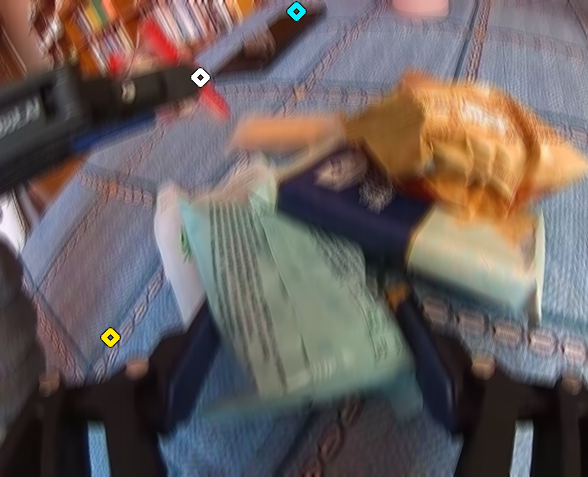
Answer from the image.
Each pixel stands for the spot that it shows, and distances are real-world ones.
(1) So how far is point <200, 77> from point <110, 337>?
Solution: 0.149 metres.
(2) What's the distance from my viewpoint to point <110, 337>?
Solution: 0.164 metres.
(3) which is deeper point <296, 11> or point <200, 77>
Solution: Point <296, 11>.
